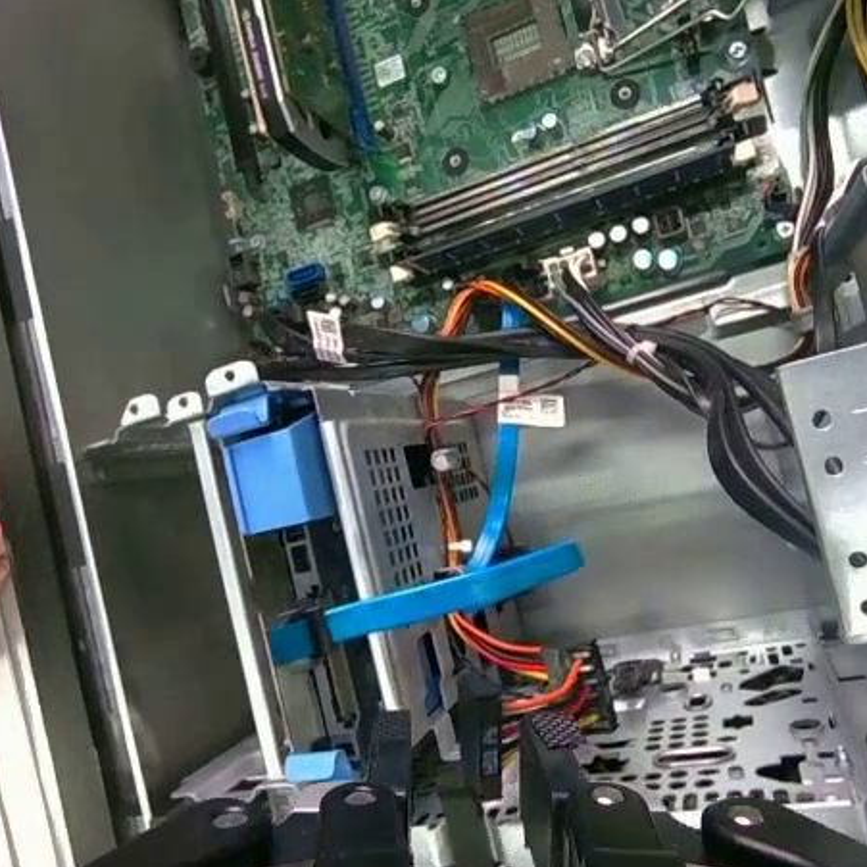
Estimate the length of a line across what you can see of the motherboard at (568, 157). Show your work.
Physical size ≈ 25.6 cm
Edge pixels: (218, 157), (773, 157)
Size in pixels = 773 − 218 = 555 px
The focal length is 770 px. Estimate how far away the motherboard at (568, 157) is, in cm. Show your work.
Distance = focal length × physical size ÷ size in pixels = 770 × 25.6 ÷ 555 = 35.5 cm
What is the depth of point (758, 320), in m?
0.302
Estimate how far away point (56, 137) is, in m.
0.268
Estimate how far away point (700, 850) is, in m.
0.109
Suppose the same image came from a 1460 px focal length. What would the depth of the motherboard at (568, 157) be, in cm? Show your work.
Distance = focal length × physical size ÷ size in pixels = 1460 × 25.6 ÷ 555 = 67.3 cm
